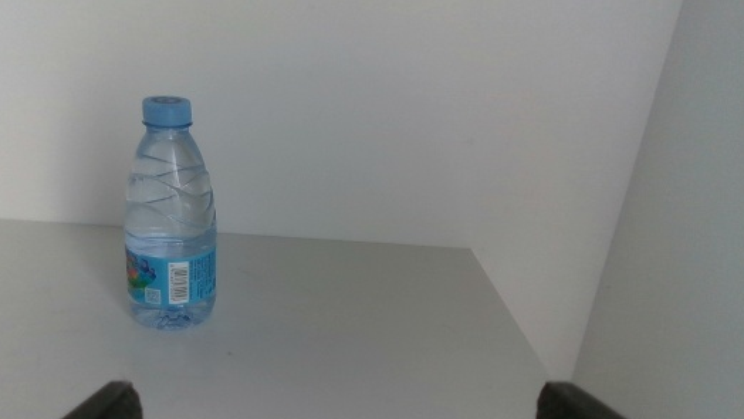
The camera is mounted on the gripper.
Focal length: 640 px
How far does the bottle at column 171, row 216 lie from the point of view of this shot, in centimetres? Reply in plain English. Measured from the camera, the bottle at column 171, row 216 is 46.1 centimetres away.
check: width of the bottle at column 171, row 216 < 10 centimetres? Yes
